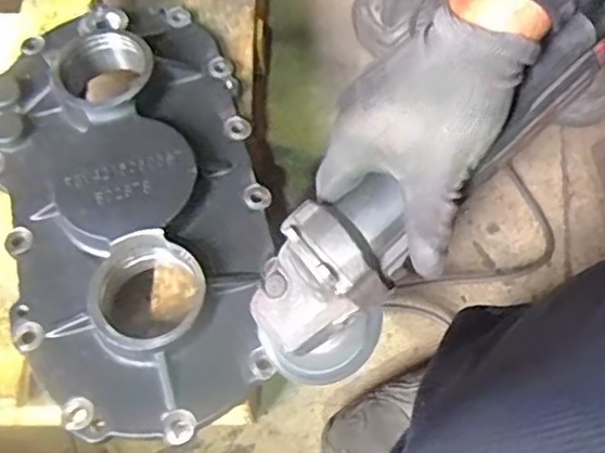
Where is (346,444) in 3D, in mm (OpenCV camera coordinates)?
(35, 172, 518)

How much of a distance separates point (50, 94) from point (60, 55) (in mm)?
37

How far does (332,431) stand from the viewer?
52.4 cm

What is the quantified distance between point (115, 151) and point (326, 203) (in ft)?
0.70

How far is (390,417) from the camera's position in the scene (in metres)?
0.53

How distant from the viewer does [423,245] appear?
1.292ft

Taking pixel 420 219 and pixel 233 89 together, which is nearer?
pixel 420 219

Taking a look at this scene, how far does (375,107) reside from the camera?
1.211ft

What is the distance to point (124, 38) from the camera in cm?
59.0

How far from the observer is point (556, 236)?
2.189ft

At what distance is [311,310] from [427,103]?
14.4 cm

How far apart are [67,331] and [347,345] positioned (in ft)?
0.69

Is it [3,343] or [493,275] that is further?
[493,275]

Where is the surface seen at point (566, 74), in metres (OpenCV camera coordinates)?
(0.152, -0.087, 0.392)

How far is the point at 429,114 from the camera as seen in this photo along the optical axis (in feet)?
1.18

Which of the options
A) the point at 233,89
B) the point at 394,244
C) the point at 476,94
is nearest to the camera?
the point at 476,94

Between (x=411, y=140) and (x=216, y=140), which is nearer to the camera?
(x=411, y=140)

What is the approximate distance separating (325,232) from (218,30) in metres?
0.34

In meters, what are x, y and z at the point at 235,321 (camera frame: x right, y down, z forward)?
(-0.050, 0.071, 0.500)

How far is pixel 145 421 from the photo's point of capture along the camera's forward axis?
0.47 m

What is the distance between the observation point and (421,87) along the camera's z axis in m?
0.36

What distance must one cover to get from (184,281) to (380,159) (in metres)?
0.22

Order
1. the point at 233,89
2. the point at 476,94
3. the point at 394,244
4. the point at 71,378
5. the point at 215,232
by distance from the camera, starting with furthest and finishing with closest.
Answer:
the point at 233,89 > the point at 215,232 > the point at 71,378 > the point at 394,244 > the point at 476,94
